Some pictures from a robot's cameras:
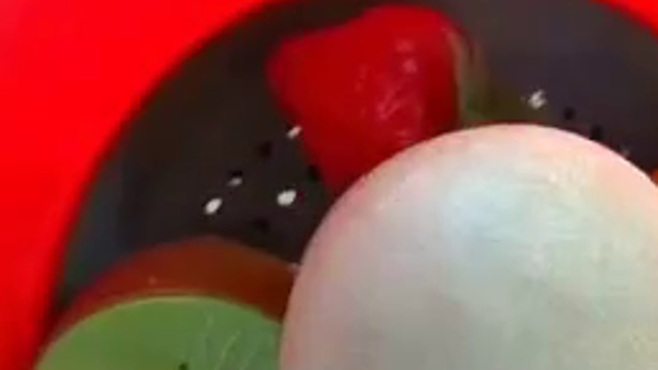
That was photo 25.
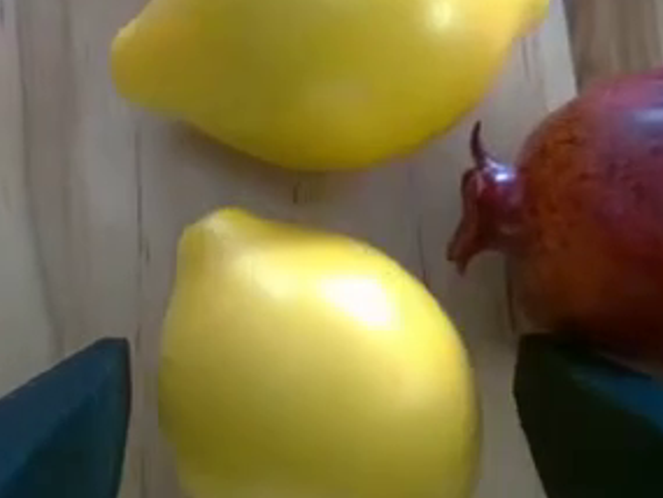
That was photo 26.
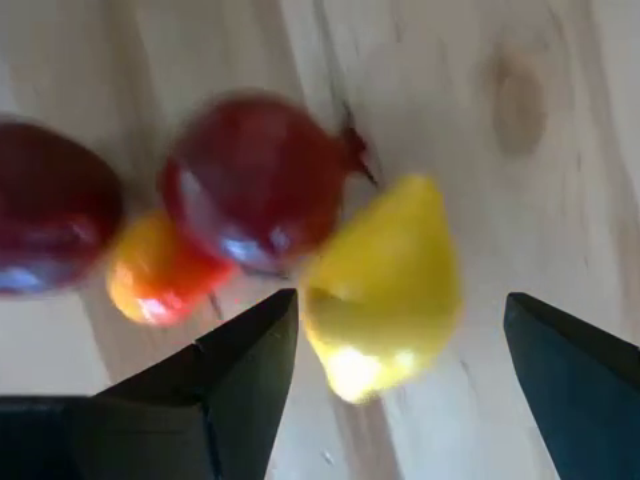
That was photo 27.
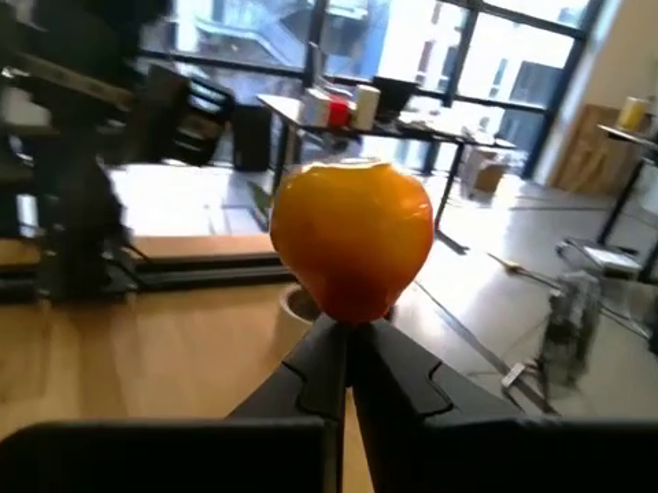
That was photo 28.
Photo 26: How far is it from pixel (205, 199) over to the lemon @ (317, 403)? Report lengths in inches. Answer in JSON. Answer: {"value_in": 2.0}
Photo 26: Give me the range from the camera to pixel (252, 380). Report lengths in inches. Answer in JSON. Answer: {"value_in": 3.6}
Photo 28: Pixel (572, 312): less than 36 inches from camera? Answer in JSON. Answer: {"value": false}
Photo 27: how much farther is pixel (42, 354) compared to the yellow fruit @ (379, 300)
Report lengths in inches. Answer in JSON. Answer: {"value_in": 1.9}
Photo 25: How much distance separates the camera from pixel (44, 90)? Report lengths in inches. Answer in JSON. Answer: {"value_in": 4.4}
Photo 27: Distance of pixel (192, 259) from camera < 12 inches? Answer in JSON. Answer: {"value": true}
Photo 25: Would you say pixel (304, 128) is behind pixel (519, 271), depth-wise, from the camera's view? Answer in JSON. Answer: {"value": true}
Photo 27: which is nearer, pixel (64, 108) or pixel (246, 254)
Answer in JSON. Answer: {"value": "pixel (246, 254)"}
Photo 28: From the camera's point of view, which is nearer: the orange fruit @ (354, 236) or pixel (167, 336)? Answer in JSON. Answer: {"value": "orange fruit @ (354, 236)"}
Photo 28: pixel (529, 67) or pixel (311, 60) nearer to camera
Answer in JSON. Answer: {"value": "pixel (311, 60)"}
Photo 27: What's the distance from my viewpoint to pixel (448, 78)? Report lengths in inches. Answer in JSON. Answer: {"value_in": 5.2}
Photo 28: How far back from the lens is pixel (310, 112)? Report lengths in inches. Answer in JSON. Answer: {"value_in": 92.6}
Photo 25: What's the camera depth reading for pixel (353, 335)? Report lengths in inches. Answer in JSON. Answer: {"value_in": 2.9}
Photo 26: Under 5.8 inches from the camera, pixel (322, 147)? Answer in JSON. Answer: {"value": true}
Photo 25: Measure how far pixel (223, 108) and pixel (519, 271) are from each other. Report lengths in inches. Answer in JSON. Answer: {"value_in": 2.8}
